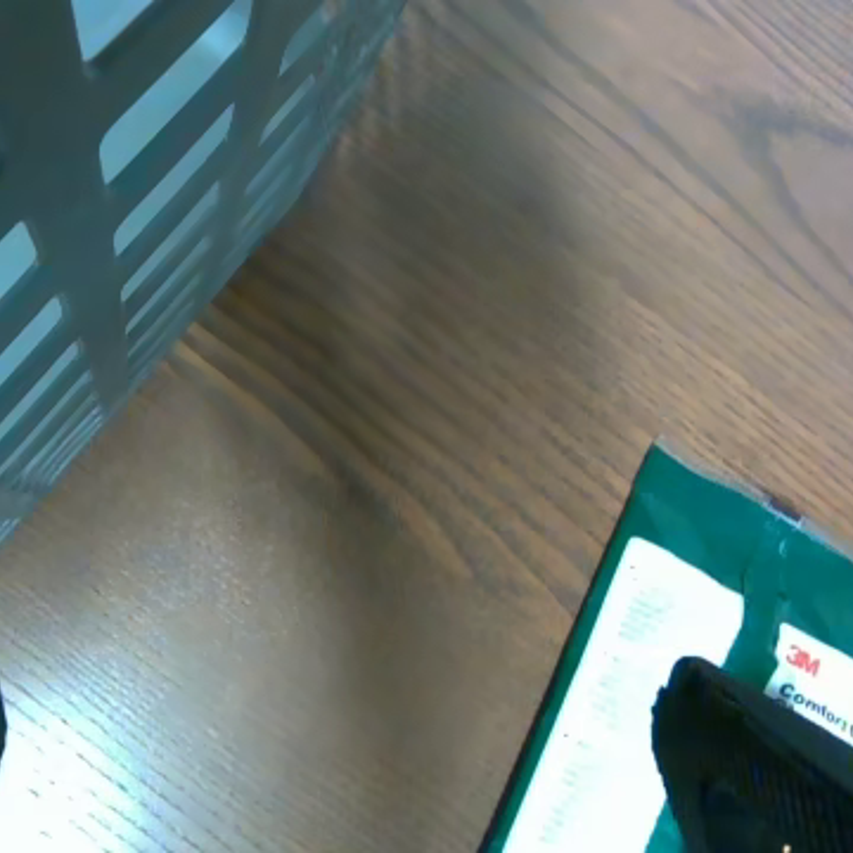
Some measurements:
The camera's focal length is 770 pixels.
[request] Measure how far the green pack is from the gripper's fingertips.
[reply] 0.265 m.
